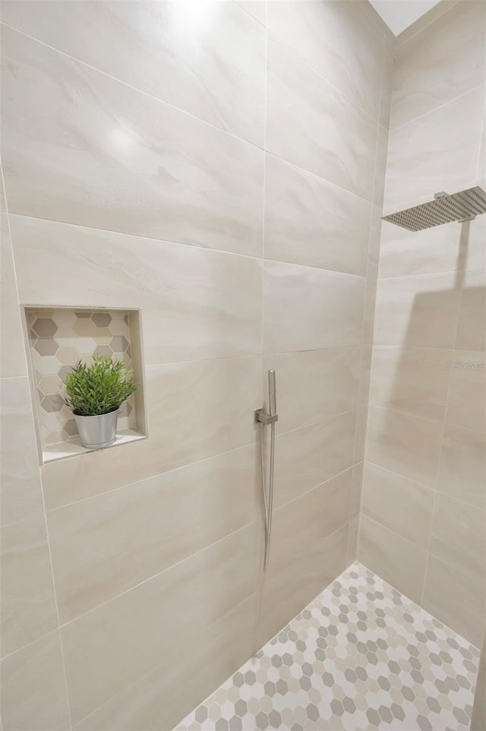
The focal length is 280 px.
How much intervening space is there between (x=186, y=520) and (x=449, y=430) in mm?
1135

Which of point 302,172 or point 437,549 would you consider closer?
point 302,172

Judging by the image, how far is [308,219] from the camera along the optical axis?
1021 mm

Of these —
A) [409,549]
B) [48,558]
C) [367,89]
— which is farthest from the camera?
[409,549]

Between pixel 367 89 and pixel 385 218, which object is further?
pixel 367 89

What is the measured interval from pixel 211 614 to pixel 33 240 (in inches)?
48.9

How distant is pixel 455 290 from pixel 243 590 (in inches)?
57.1

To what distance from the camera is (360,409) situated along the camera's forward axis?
4.71ft

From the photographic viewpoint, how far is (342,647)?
3.92 feet

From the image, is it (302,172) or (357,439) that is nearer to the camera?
(302,172)

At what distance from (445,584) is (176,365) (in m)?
1.57

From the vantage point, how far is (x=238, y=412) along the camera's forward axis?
37.2 inches

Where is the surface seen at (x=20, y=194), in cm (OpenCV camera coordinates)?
(-43, -33, 54)

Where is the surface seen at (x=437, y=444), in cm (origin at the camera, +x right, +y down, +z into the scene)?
(87, 35, 125)

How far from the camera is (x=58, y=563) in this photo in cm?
67

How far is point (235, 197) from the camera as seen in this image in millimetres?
827

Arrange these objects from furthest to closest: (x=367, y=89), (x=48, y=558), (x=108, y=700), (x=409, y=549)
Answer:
(x=409, y=549) > (x=367, y=89) > (x=108, y=700) > (x=48, y=558)

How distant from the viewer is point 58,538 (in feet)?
2.18

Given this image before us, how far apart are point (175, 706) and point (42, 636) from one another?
64 centimetres

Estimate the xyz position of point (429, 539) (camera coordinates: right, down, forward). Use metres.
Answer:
(0.87, 0.81, 1.31)

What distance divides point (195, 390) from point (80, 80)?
732 millimetres

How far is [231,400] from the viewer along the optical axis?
0.92m

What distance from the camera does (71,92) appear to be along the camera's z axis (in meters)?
0.56
